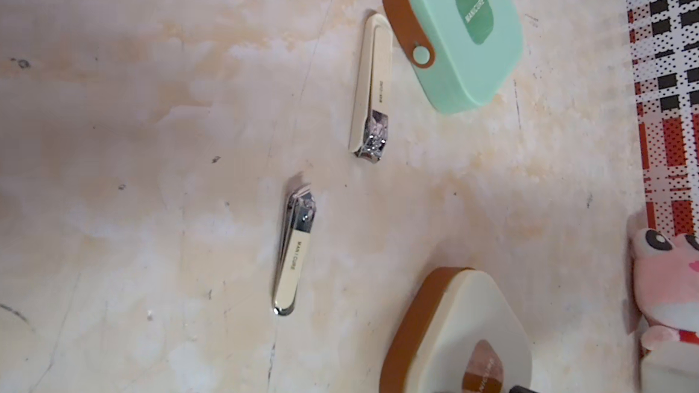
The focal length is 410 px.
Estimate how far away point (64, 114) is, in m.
0.148
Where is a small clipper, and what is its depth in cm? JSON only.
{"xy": [369, 117], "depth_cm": 22.9}
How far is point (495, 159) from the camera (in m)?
0.328
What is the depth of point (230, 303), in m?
0.181
